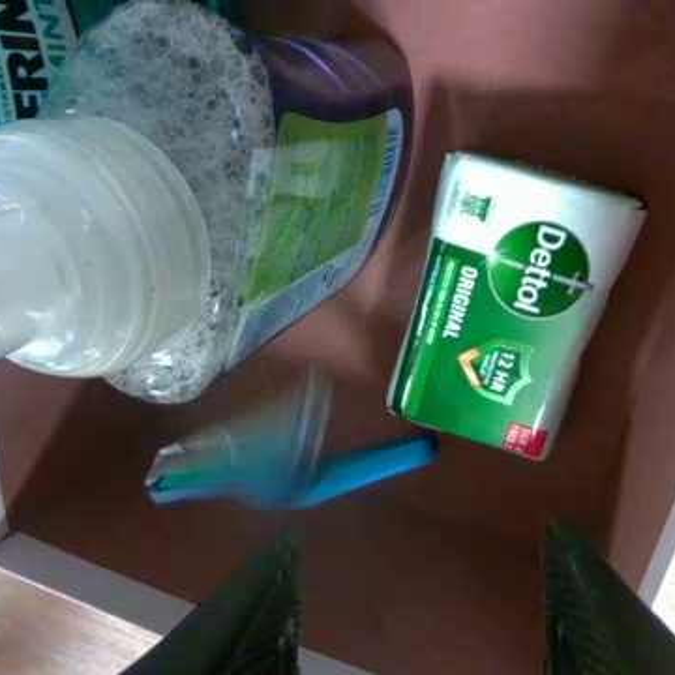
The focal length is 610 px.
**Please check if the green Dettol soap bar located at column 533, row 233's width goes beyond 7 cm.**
no

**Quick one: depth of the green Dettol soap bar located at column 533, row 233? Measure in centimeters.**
about 16.8 cm

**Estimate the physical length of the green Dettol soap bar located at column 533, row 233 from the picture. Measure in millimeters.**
about 85 mm

